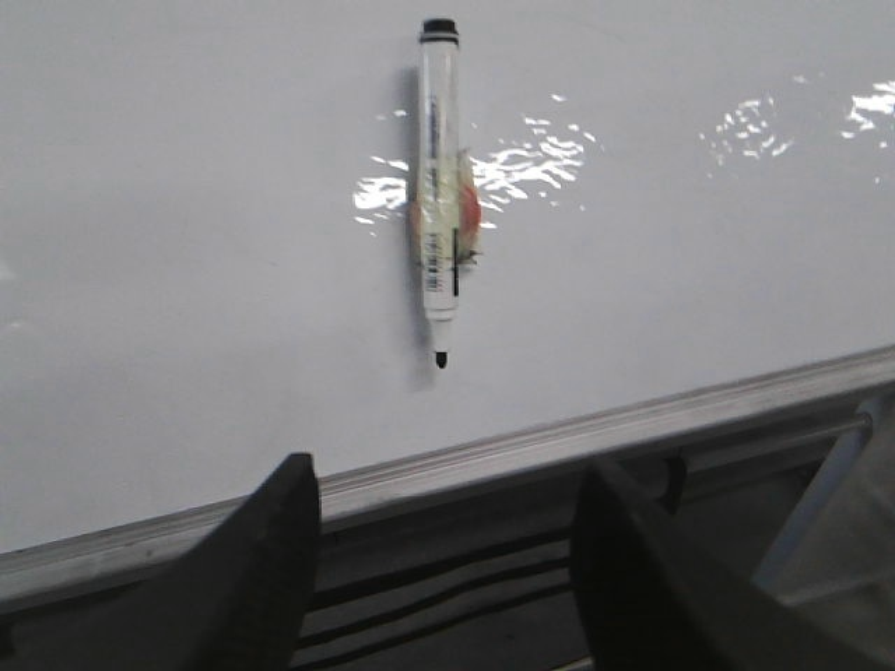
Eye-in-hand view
Query: The gripper tips — how far from the white marker near [439, 41], in millimetres? Tell me briefly.
Result: My estimate: 199 mm.
